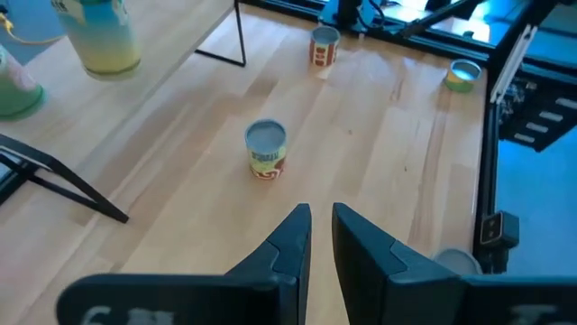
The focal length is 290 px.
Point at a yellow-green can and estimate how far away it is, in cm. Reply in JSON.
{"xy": [265, 135], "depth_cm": 45.5}
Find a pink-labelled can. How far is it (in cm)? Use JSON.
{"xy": [325, 36], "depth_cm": 63.2}
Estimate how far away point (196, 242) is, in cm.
44.3
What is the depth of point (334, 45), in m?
0.63
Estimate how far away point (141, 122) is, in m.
0.56
